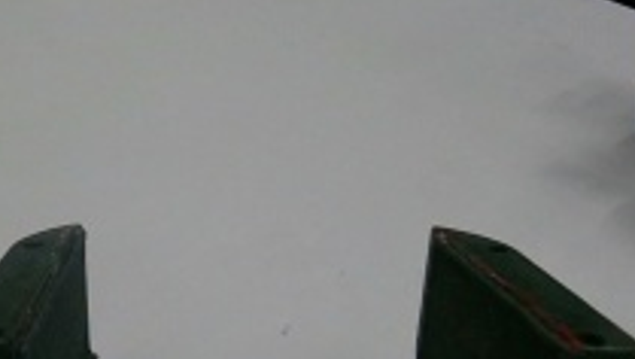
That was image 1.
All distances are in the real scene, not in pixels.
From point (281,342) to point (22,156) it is 0.13 m.
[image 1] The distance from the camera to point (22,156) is 0.25 m.
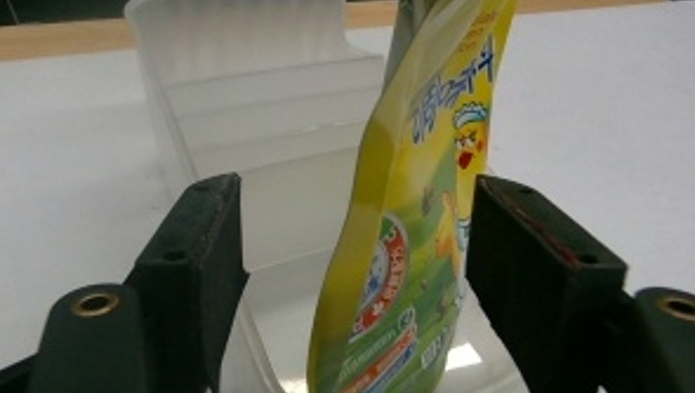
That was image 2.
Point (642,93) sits 0.44 m from the camera.
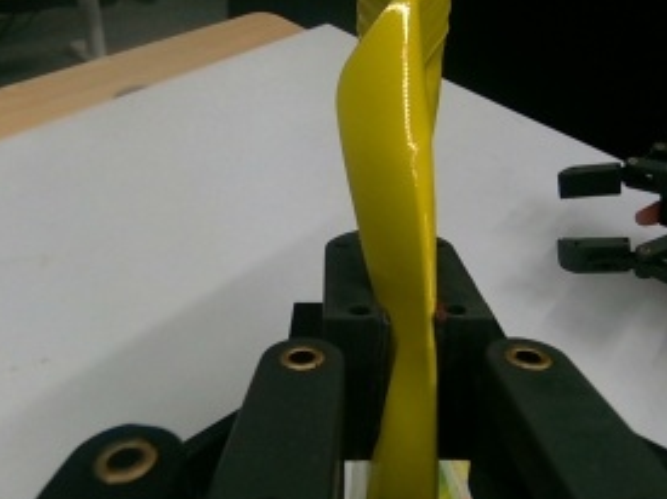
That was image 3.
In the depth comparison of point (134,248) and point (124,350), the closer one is point (124,350).
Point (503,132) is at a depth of 0.49 m.
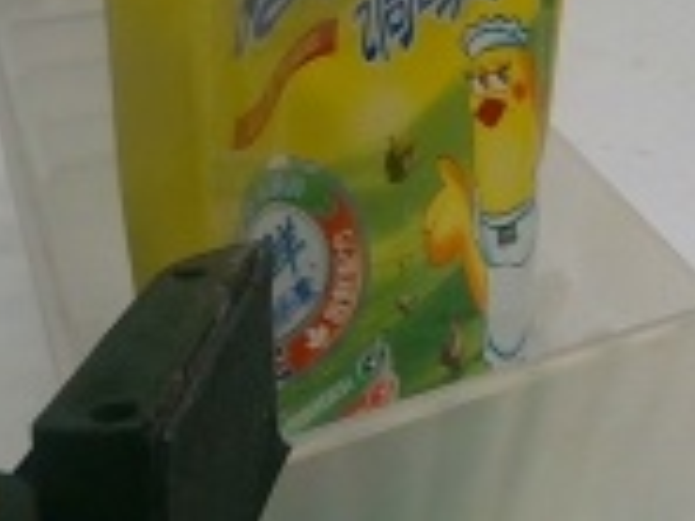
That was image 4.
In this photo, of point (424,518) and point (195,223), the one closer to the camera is point (195,223).
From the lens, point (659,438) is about 0.18 m away.
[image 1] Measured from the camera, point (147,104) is 0.30 m away.
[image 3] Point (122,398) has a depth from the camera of 0.25 m.
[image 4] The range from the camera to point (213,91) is 0.13 m.
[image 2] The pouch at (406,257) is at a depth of 0.16 m.
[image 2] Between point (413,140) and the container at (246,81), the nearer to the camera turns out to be point (413,140).
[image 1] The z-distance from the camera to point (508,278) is 0.09 m.
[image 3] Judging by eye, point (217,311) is 0.30 m from the camera.
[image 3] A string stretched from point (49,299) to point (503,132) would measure 0.40 m.
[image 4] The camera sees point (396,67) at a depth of 0.19 m.
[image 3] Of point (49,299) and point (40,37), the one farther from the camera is point (40,37).
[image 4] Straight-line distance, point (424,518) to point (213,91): 0.08 m.
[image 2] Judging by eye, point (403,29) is 0.08 m from the camera.
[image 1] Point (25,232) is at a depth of 0.22 m.
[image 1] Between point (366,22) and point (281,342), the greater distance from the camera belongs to point (366,22).
